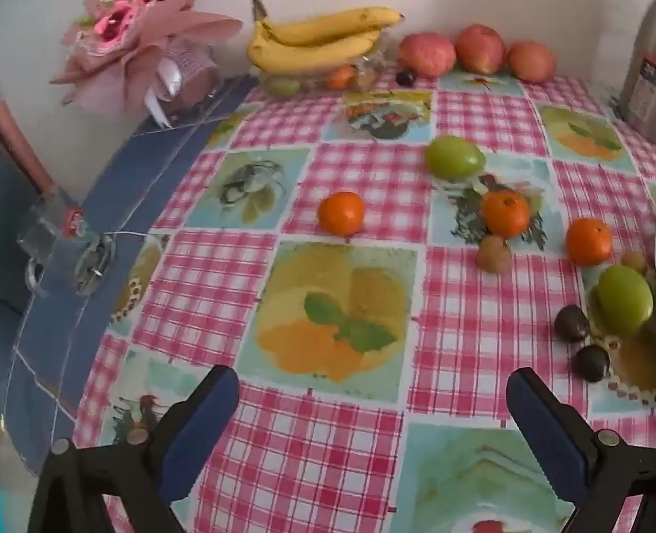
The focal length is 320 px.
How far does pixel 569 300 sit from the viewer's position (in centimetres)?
17.2

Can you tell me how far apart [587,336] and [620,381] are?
4.9cm

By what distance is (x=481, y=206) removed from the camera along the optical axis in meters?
0.208

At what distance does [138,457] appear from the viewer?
0.058 m

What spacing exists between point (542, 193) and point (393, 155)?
4.96 inches

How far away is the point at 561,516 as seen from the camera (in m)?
0.110

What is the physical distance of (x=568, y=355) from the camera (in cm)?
15.7

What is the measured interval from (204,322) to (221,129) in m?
0.203

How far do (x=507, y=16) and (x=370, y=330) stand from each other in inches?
17.19

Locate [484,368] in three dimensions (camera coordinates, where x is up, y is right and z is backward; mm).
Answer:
(-60, 91, -166)

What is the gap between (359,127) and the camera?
267mm

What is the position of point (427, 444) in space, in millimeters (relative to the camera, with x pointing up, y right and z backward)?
(-100, 53, -153)

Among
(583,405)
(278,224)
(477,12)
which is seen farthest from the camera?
(477,12)

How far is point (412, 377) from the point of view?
0.172 metres

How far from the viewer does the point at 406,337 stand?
0.599 ft

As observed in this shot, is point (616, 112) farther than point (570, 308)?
Yes

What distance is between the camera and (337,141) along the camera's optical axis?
261mm

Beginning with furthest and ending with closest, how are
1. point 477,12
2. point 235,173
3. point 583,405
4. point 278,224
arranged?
point 477,12
point 235,173
point 278,224
point 583,405

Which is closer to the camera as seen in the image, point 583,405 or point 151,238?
point 583,405

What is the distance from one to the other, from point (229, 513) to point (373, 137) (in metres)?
0.301

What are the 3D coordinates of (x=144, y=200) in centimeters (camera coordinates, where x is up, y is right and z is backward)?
(6.4, -18.2, -27.4)

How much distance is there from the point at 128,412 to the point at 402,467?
0.193 m

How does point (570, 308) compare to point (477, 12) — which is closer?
point (570, 308)
